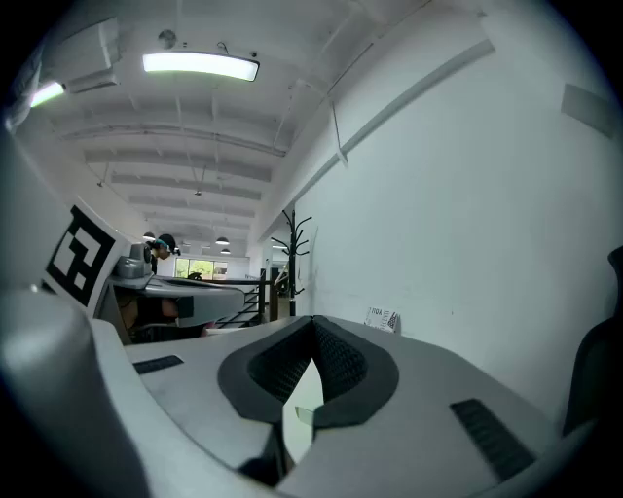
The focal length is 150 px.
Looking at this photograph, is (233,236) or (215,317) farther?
(233,236)

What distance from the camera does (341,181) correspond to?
113.8 centimetres

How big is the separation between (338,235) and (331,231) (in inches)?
3.90

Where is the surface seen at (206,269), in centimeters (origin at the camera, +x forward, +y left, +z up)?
(459.5, 375.8, -92.2)

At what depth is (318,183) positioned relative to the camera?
4.826 feet

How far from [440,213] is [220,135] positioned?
10.625ft

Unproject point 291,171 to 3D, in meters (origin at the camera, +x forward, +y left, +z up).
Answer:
(2.220, 0.327, 1.169)

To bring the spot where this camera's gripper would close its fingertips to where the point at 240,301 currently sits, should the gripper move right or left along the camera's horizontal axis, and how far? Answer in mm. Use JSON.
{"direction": "left", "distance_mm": 69}

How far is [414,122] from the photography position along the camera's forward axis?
1.886 ft

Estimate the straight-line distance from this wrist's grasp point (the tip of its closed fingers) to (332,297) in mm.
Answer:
1039

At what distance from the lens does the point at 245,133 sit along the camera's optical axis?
6.834 feet

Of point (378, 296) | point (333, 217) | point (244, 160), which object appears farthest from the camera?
point (244, 160)

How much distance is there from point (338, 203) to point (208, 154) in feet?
11.673

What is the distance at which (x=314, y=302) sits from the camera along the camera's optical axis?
1.276m

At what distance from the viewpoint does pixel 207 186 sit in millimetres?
3654

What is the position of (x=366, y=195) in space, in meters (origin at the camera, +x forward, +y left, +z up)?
(0.890, -0.351, 0.317)

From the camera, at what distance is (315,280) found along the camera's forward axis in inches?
51.68

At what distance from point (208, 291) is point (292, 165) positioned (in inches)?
98.41

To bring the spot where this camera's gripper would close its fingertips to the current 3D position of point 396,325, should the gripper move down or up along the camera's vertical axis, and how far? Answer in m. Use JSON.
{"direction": "down", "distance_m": 0.341}

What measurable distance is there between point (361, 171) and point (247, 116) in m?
2.413

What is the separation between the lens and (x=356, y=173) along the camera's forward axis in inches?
38.70

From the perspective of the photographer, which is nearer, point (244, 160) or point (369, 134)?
point (369, 134)

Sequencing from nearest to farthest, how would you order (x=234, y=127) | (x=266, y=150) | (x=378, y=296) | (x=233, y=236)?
(x=378, y=296), (x=234, y=127), (x=266, y=150), (x=233, y=236)

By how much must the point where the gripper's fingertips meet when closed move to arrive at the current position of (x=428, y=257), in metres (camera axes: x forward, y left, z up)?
(0.425, -0.505, -0.003)

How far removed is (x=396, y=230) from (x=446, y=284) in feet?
1.131

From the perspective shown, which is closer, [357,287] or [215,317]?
[215,317]

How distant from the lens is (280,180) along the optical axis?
107.38 inches
